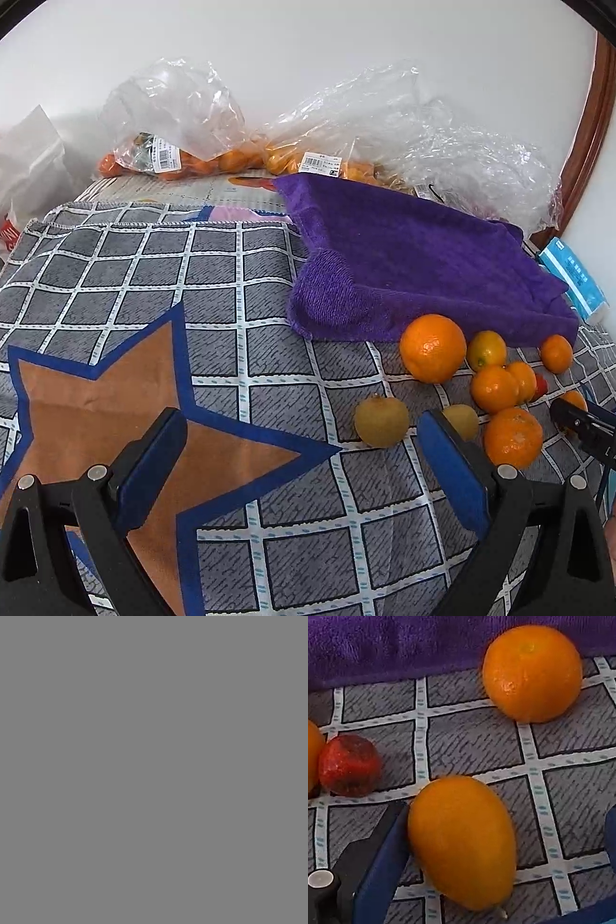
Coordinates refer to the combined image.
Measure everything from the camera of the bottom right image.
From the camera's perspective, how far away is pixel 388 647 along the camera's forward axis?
0.154 m

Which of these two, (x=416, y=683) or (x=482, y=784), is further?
(x=416, y=683)

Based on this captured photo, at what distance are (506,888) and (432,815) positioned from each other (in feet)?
0.098

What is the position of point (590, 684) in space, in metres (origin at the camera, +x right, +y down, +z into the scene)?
(0.056, -0.037, 0.149)

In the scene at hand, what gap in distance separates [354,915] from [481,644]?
12.4 centimetres

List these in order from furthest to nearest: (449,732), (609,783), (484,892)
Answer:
(449,732), (609,783), (484,892)

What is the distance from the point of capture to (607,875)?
108 mm

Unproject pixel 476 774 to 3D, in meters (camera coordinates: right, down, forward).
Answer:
(0.006, 0.002, 0.137)

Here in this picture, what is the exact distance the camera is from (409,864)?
4.80 inches

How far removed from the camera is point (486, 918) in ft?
0.352

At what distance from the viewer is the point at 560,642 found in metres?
0.129

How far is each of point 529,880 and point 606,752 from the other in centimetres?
5.7

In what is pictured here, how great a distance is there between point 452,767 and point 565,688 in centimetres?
5.3

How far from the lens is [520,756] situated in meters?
0.137

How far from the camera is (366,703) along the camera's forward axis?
16.7 centimetres

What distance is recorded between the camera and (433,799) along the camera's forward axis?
0.104 metres

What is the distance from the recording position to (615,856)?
98 mm

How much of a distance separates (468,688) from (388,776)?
5.4cm

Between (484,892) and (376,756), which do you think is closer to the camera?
(484,892)

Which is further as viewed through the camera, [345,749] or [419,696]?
[419,696]

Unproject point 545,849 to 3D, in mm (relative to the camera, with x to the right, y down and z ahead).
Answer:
(27, 27, 117)

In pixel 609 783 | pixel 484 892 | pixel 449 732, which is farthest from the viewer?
pixel 449 732

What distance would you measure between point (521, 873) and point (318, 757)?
0.280 ft
